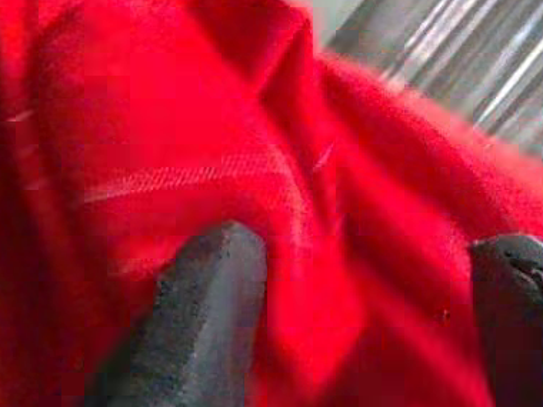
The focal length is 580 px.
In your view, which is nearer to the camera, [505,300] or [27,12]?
[505,300]

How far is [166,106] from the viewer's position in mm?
115

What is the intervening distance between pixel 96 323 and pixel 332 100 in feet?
0.223

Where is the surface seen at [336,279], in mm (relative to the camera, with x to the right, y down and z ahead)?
(13, 15, 113)

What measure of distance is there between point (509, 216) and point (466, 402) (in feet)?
0.122

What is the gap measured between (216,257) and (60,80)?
0.185 feet

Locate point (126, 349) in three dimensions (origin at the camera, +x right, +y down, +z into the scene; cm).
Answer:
(-1.7, 1.7, 6.9)

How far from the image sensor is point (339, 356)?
106 millimetres

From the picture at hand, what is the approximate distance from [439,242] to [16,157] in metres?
0.083

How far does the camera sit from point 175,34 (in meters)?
0.135

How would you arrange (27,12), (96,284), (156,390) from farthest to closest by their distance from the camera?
1. (27,12)
2. (96,284)
3. (156,390)

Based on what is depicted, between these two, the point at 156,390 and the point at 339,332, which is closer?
the point at 156,390

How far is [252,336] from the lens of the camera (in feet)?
0.298

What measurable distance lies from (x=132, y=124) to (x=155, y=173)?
11 millimetres

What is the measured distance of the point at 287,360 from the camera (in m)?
0.101

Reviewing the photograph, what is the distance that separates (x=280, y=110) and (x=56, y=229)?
51 millimetres

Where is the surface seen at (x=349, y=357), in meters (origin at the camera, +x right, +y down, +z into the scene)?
(0.015, 0.029, 0.106)

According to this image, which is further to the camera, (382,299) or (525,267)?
(382,299)

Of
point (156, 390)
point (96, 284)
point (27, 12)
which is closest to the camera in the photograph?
point (156, 390)

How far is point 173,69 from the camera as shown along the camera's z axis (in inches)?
4.90

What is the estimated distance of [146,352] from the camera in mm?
67

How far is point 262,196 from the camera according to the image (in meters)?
0.109

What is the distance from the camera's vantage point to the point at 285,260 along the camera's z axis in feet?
0.345
